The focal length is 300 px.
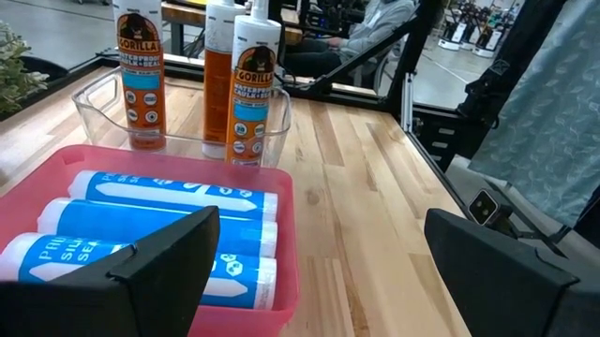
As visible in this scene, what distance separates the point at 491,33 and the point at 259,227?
493.1 centimetres

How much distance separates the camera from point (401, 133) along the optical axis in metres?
0.727

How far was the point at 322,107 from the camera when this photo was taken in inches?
30.50

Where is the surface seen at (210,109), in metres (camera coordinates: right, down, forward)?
(-0.137, -0.091, 0.452)

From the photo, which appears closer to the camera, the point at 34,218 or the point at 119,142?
the point at 34,218

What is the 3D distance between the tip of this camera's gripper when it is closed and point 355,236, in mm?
305

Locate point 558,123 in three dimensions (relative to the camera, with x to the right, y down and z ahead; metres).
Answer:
(1.885, -0.354, 2.210)

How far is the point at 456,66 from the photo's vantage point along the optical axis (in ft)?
12.786

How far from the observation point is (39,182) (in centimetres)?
29.6

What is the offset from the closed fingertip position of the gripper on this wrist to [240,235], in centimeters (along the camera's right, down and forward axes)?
(-7.2, 4.6, 19.6)

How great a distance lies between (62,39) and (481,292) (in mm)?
4245

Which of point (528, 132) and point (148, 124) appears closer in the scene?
point (148, 124)

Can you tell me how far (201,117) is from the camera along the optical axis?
0.604 meters

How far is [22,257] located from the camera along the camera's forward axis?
0.240 metres

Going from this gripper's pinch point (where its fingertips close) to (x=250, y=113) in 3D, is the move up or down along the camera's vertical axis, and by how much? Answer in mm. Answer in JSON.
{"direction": "up", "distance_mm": 86}

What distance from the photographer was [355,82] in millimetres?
2277

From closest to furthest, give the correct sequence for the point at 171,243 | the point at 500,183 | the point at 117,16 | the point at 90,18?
the point at 171,243 < the point at 117,16 < the point at 500,183 < the point at 90,18

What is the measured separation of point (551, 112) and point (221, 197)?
110.17 inches

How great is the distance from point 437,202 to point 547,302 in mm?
475

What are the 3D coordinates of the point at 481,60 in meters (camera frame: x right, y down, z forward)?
(2.435, -1.505, 4.086)

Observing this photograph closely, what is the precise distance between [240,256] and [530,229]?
2608 millimetres

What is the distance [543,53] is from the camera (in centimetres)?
214.7

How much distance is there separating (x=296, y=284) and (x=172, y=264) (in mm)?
191

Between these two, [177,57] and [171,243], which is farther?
[177,57]

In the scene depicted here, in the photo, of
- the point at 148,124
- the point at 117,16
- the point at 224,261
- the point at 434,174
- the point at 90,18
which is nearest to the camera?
the point at 224,261

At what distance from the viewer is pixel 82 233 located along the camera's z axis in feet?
0.915

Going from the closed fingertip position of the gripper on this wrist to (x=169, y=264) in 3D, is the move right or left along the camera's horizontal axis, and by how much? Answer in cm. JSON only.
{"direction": "left", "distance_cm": 4.2}
